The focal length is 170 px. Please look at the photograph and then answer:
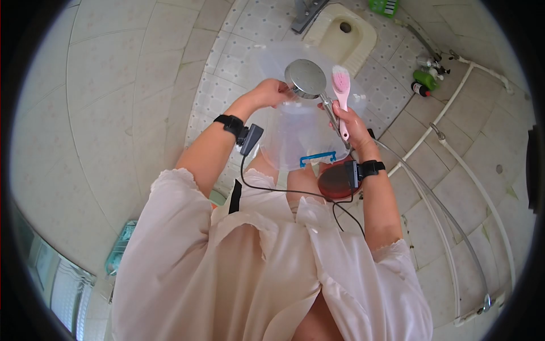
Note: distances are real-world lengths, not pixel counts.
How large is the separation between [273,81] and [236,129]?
6.94 inches

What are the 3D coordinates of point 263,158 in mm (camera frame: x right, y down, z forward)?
(-50, -49, 698)

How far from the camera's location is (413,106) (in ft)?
2.715

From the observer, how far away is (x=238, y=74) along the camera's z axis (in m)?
0.946

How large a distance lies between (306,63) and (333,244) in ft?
1.275

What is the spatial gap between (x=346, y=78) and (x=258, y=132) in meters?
0.266

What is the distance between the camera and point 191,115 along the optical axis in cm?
115.6

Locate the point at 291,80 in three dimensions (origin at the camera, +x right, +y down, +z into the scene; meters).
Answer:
(0.034, -0.201, 0.351)

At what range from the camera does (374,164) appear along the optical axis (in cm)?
36.7

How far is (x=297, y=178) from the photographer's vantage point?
689 millimetres

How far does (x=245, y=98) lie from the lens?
0.356 m

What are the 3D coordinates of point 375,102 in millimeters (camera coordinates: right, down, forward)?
(651, -443, 948)

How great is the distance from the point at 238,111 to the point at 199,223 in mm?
236

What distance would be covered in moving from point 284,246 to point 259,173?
1.294 ft

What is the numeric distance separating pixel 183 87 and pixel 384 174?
1.047 metres

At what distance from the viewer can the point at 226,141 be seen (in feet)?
1.043

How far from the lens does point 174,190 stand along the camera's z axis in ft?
0.671

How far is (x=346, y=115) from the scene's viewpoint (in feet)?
1.275
